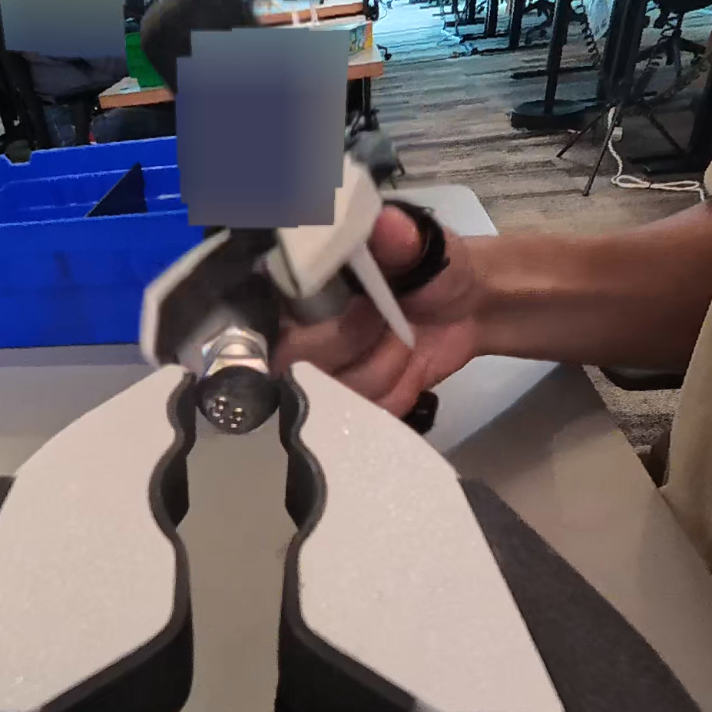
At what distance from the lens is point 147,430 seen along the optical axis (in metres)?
0.099

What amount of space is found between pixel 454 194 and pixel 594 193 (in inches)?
93.13

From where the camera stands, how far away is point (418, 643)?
0.069 m

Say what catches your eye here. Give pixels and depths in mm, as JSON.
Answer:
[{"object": "blue plastic bin", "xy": [25, 271], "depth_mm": 407}, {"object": "bolt", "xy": [235, 405], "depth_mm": 129}, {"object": "silver nut", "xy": [229, 347], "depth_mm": 135}]

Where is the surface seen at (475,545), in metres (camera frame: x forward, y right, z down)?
(0.084, 0.015, 0.026)

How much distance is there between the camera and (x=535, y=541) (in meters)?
0.086

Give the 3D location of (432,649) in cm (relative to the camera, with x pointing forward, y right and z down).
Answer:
(6.9, 0.8, 3.3)

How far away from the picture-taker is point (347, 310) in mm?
252

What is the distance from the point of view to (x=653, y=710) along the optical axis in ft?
0.218

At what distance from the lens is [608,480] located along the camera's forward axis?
32.2 cm

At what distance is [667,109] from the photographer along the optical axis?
3589 mm

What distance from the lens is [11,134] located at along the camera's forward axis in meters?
4.499
